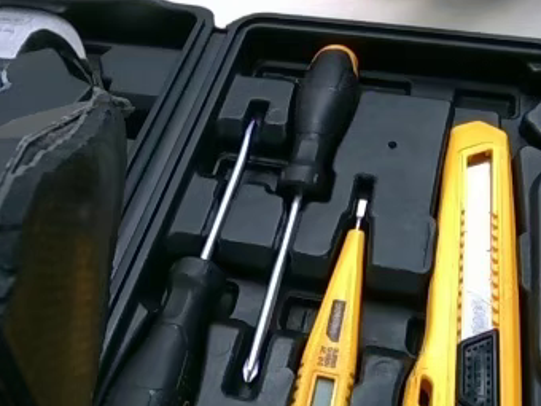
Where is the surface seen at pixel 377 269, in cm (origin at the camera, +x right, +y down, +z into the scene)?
(3.8, 2.4, 22.1)

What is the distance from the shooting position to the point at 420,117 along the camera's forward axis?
259 millimetres

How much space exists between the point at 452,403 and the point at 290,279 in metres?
0.072

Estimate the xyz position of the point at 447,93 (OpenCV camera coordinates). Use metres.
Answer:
(0.081, -0.050, 0.281)

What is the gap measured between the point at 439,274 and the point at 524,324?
3.2 cm

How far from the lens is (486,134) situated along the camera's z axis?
0.252 m

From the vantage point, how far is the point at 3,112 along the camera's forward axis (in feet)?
0.935

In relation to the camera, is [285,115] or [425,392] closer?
[425,392]

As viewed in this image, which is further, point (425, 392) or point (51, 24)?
point (51, 24)

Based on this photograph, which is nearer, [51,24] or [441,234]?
[441,234]

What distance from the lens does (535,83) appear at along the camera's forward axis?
0.267 metres

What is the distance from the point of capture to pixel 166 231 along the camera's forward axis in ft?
0.786

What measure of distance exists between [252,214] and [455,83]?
0.117 metres

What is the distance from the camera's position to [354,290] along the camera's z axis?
22.0 centimetres

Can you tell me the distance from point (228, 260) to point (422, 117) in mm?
101

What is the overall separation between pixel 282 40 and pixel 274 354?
6.05 inches

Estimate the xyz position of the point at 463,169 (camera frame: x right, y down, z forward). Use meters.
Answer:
(0.077, -0.013, 0.244)

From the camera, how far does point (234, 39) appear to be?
0.292 meters

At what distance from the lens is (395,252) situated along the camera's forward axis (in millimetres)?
223

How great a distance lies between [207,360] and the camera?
0.686 feet

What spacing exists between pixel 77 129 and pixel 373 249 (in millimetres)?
160
